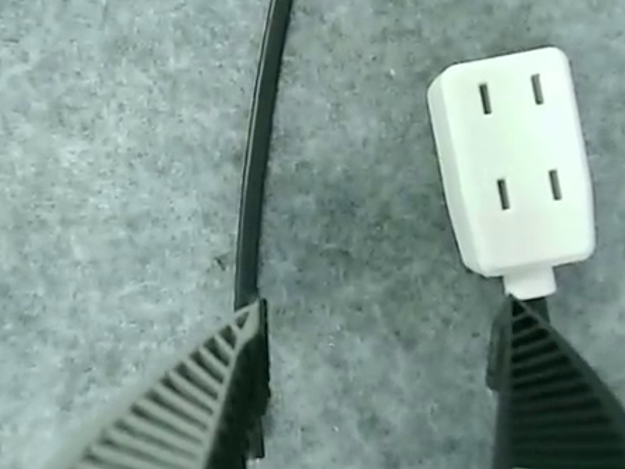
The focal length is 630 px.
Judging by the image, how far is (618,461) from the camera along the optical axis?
0.273ft

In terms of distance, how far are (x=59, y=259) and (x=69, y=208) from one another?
13 mm

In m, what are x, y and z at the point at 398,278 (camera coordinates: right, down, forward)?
(0.022, 0.011, 0.162)

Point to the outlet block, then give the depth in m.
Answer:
(510, 163), 0.141 m

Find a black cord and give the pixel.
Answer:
(259, 142)

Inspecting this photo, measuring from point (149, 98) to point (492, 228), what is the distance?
91 mm

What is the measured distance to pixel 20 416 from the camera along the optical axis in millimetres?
164

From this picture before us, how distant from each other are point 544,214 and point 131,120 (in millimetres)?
104

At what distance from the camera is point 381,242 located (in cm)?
16.2

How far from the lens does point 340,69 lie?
16.2 cm

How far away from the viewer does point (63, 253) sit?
0.16 m

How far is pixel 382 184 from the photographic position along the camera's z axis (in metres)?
0.16

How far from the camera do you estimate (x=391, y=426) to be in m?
0.16

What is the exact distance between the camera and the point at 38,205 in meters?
0.16

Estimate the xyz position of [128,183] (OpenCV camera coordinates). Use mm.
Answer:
(-47, -13, 164)

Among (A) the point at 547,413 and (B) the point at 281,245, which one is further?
(B) the point at 281,245

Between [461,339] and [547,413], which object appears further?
[461,339]

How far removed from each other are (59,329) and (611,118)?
151 mm
